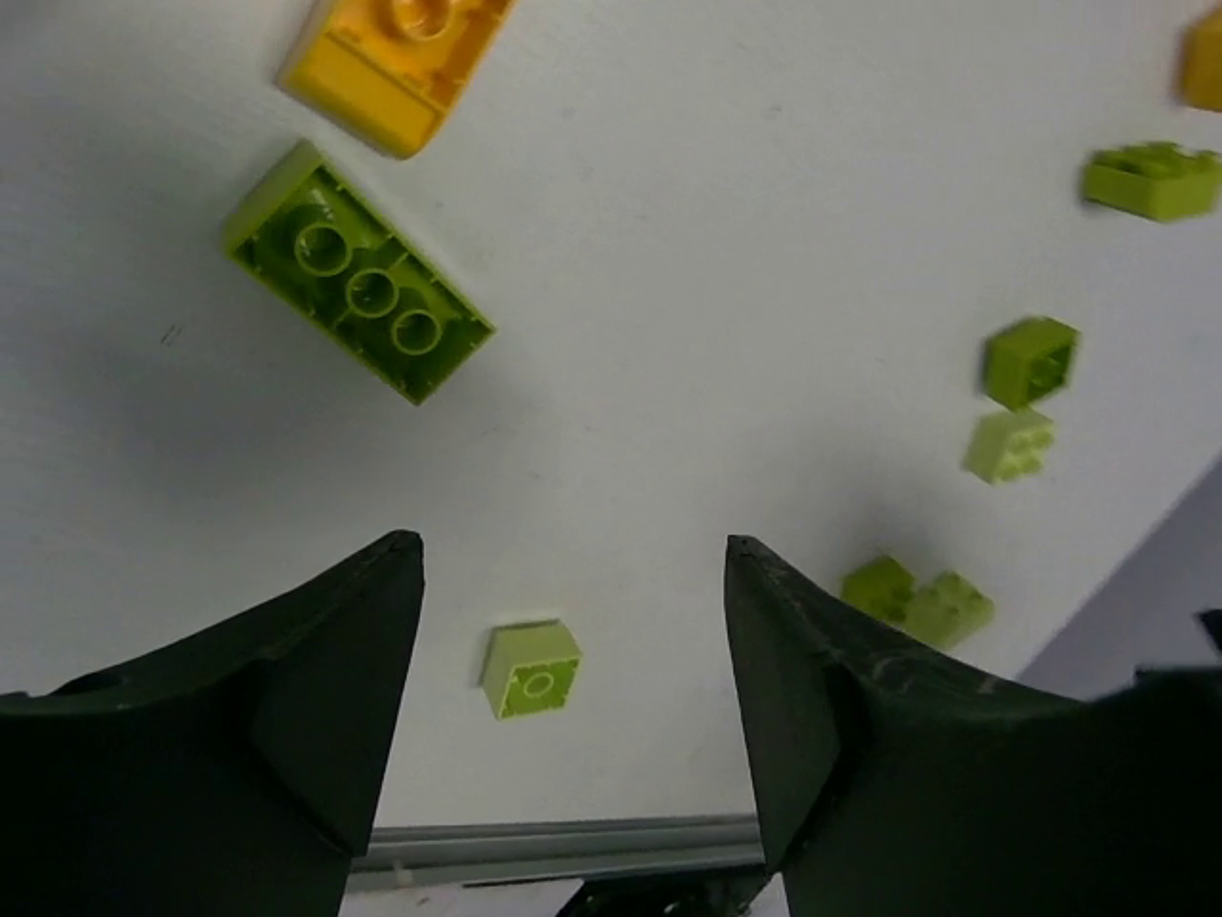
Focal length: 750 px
Give me the range from the camera to the lime brick seen at x=1028, y=358. Round it. Write numbers in words.
Thirty-three centimetres.
Jaw opening for the green brick seen at x=302, y=230? Round it. Write numbers in words.
Three centimetres.
Quick check: width of the lime brick seen at x=1028, y=358? Round it. Write numbers in words.
Four centimetres.
Length of the green brick seen at x=302, y=230? Round it. Write numbers in words.
Seven centimetres.
